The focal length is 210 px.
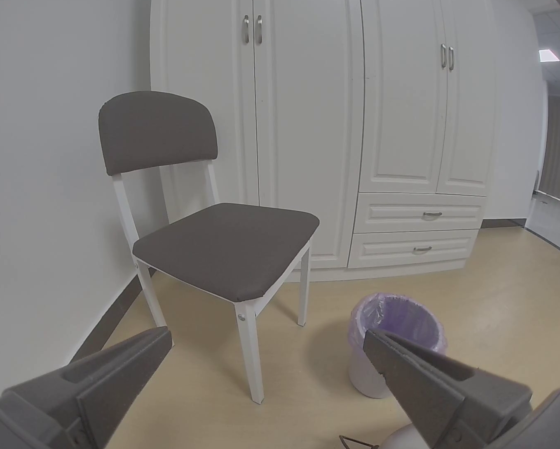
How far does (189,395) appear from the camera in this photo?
486 mm

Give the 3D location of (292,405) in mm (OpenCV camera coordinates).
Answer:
(42, 500, 481)

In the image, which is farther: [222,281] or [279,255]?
[279,255]

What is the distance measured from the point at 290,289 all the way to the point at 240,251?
0.62 metres

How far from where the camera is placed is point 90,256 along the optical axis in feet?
1.98

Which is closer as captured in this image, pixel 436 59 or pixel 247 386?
pixel 247 386

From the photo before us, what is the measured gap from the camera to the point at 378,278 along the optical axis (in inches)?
40.41

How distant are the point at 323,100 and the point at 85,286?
1.08m

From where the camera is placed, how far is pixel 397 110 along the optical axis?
2.345 ft

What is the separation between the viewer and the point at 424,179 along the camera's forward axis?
2.709ft

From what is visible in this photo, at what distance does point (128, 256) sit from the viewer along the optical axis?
828 mm

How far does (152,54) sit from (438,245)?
60.37 inches

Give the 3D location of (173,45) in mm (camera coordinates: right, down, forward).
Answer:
(-377, -656, 583)

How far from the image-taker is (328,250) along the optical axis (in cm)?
94.0

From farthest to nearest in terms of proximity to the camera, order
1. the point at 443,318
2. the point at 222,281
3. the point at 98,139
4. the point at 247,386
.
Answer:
the point at 443,318 > the point at 98,139 > the point at 247,386 > the point at 222,281

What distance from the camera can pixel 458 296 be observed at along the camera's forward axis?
849mm

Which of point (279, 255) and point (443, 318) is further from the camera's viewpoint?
point (443, 318)

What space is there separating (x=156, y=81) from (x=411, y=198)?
44.67 inches

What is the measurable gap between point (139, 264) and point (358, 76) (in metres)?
0.93

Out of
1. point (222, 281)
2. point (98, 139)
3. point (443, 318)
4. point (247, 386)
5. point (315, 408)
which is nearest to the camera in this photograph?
point (222, 281)

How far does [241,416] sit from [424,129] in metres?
1.18

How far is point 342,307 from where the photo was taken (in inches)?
33.61

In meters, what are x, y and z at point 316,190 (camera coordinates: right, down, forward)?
(0.144, -0.132, 0.831)
